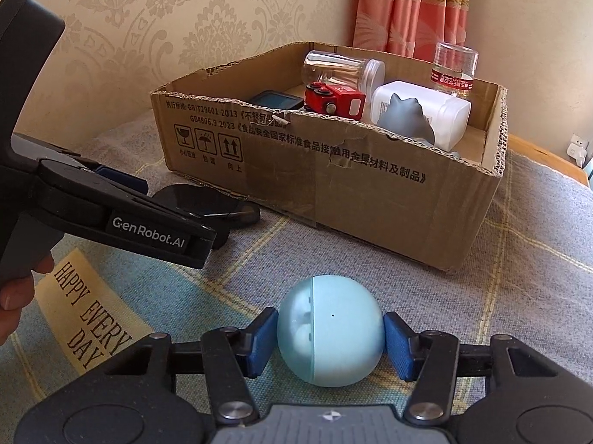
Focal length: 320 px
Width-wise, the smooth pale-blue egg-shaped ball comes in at forty-three millimetres.
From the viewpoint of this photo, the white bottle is two hundred fifty millimetres away.
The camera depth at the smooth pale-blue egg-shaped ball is one hundred nineteen millimetres.
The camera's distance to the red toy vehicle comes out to two hundred ninety-one millimetres.
